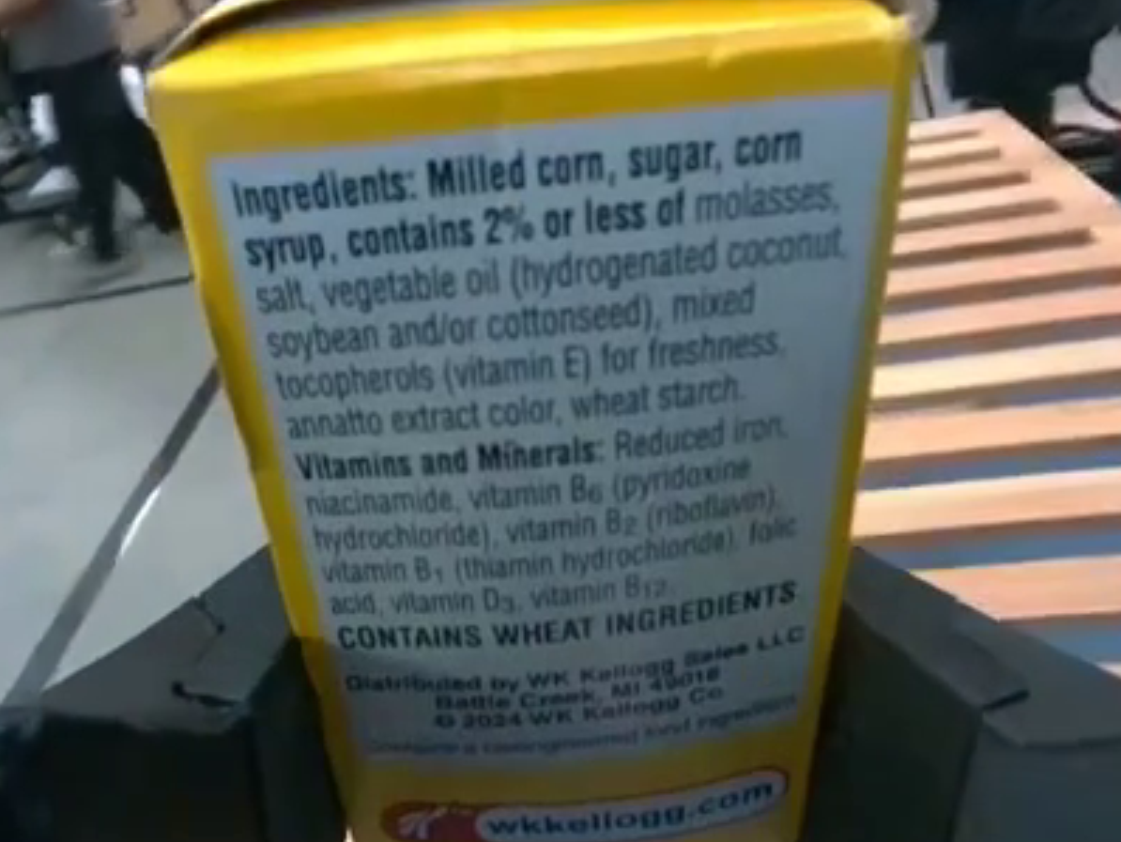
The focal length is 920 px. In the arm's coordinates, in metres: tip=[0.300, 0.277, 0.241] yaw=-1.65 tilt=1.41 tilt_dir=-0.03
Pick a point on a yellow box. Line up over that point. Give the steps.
Yellow box: pixel (536, 105)
Spot straight below the gripper: (551, 522)
Error right in the image: about 0.010 m
Error up in the image: about -0.034 m, ignoring height (the point only appears above the landing spot because of the viewpoint)
Image right, in the arm's axes = (cos(yaw), sin(yaw)) = (cos(-1.65), sin(-1.65)) = (-0.079, -0.997)
Image up, in the arm's axes = (-sin(yaw), cos(yaw)) = (0.997, -0.079)
Move = error right * image right + error up * image up = 0.010 * (-0.079, -0.997) + (-0.034) * (0.997, -0.079) = (-0.035, -0.007) m
Goal = tip + move = (0.300, 0.277) + (-0.035, -0.007) = (0.265, 0.270) m
Distance to move = sqrt((-0.035)^2 + (-0.007)^2) = 0.036 m
Lined up before moving (within 0.02 m)? 0.036 >= 0.02, so no
